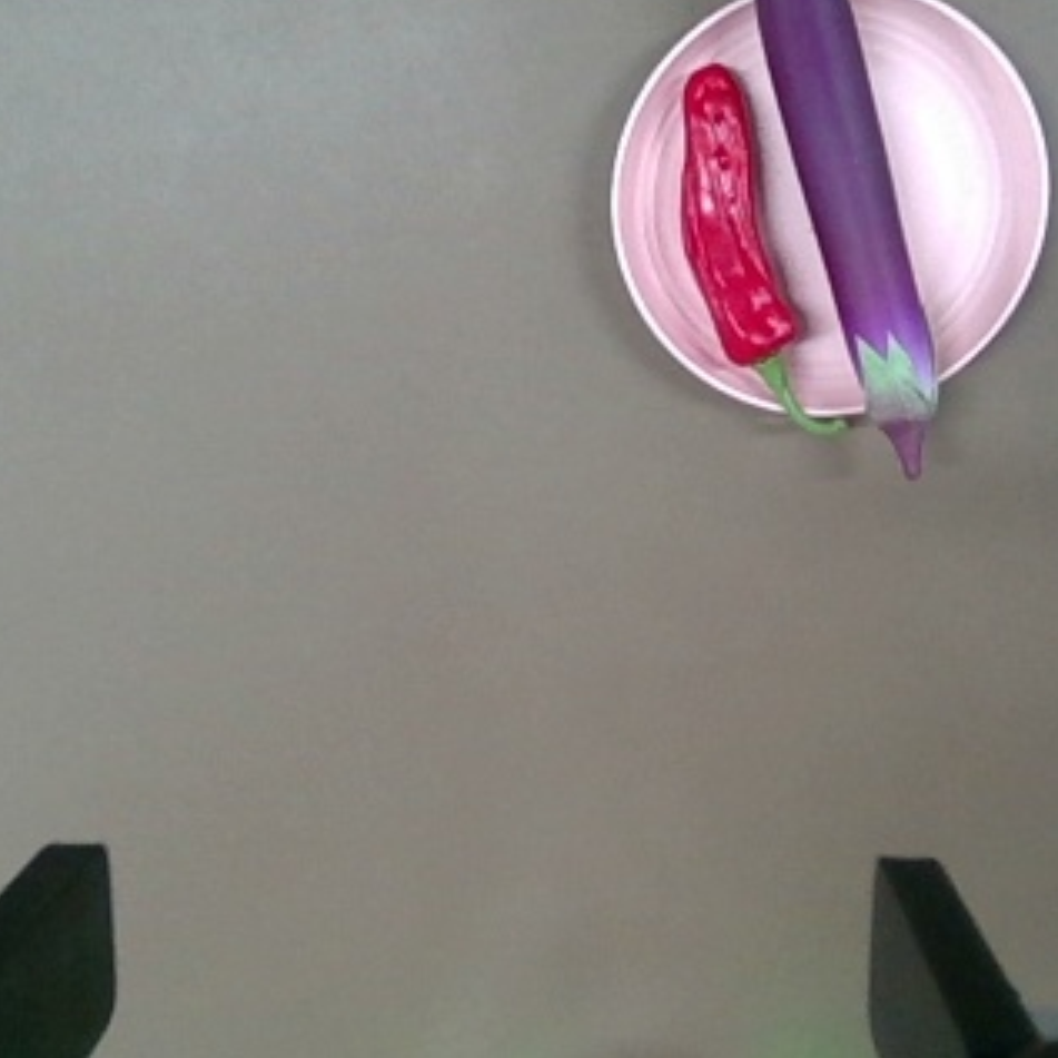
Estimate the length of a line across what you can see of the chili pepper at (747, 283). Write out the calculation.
True size ≈ 15.7 cm
Endpoints: (687, 82), (785, 408)
Apparent size = √((785 − 687)² + (408 − 82)²) = 340 px
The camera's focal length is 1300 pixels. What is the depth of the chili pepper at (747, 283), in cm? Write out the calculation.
Depth = focal length × true size / apparent size = 1300 × 15.7 / 340 = 60.0 cm
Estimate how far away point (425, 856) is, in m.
0.710
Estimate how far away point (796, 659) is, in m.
0.669
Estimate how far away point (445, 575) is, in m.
0.672
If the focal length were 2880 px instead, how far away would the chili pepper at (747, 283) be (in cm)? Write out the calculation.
Depth = focal length × true size / apparent size = 2880 × 15.7 / 340 = 133.0 cm
